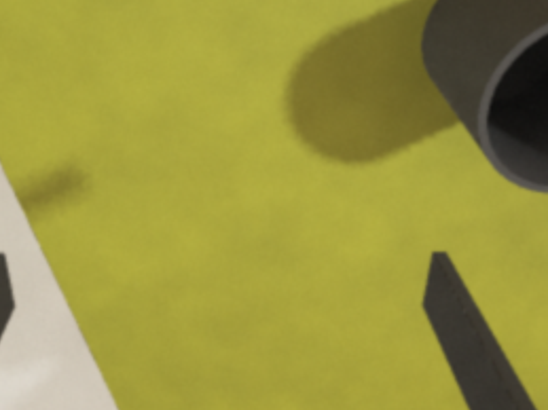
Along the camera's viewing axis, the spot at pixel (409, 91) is 32 centimeters out.
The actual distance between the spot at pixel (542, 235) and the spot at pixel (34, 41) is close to 29 centimeters.
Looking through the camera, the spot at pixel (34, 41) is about 30 centimeters away.
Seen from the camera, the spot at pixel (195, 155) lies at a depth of 33 centimeters.
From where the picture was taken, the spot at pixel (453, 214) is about 35 centimeters away.
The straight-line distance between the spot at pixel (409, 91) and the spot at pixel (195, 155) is 11 centimeters.
